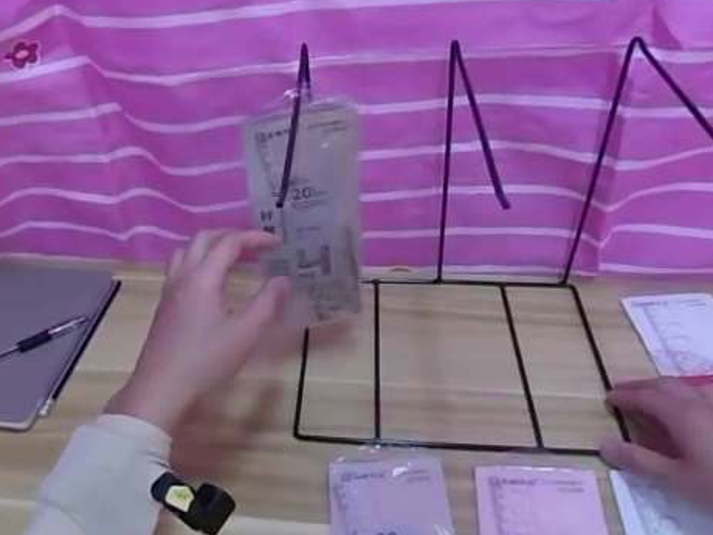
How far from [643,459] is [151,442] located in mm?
341

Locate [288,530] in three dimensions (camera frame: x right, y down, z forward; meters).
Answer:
(-0.049, 0.204, 0.515)

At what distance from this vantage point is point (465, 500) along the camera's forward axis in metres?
0.54

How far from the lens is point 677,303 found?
0.71 m

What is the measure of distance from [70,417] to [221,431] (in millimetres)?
133

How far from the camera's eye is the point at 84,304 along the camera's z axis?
68.0cm

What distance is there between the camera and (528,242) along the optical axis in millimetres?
718

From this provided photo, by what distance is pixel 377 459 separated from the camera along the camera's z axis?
55.8cm

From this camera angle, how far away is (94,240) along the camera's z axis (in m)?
0.74

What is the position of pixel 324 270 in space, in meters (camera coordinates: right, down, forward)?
(-0.027, 0.003, 0.580)

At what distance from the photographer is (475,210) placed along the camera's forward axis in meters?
0.71

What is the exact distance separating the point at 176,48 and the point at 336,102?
152 mm

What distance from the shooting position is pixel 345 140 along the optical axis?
1.651ft

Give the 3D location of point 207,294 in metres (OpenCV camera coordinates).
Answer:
(-0.101, 0.021, 0.480)

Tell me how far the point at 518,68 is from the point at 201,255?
1.025 feet

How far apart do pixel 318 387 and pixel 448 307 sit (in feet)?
0.54

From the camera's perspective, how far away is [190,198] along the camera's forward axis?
26.85 inches

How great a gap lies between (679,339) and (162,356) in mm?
458
